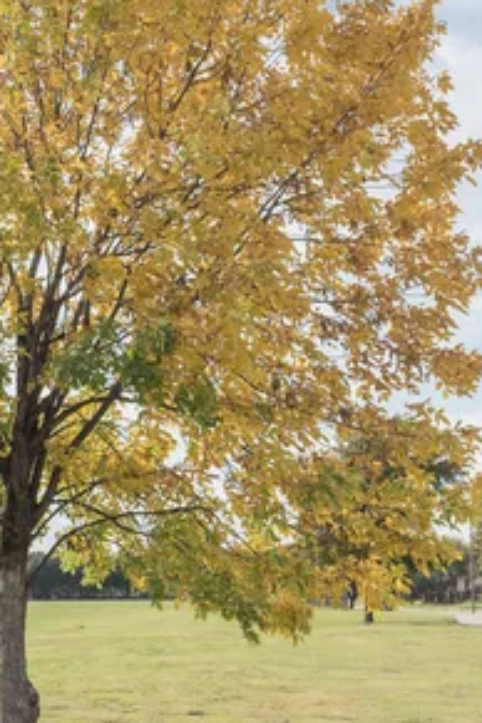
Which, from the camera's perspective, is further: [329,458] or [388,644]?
[388,644]

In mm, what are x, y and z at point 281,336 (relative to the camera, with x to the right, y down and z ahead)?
(398, -249, 11843)

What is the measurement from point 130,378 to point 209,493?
2499 millimetres

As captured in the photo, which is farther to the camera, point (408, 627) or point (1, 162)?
point (408, 627)

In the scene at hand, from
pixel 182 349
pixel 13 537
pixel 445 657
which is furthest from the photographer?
pixel 445 657

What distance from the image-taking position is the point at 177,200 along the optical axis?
11252 mm

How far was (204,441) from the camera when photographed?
40.4 feet

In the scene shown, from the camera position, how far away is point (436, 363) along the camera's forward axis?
1211 centimetres

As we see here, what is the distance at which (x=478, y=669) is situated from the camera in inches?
1496

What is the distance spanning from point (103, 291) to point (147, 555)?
2779 millimetres

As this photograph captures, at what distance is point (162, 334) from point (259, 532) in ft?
10.2

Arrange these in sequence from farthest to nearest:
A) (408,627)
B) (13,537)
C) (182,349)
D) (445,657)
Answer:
(408,627), (445,657), (13,537), (182,349)

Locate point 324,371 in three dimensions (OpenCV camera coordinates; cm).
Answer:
(81, 9, 1185)

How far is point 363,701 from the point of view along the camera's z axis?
96.9 feet

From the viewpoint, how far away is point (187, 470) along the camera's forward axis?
41.5 feet

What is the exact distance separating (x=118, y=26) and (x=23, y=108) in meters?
1.32

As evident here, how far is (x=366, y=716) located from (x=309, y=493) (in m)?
16.9

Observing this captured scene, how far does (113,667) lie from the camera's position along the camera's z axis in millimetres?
37631

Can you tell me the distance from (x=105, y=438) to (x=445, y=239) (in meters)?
4.20

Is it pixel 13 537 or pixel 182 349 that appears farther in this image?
pixel 13 537

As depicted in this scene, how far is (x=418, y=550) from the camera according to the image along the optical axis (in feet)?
40.1

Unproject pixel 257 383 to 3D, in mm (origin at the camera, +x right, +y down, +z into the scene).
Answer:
(150, 207, 11476)

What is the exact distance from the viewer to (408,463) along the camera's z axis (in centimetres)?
1194
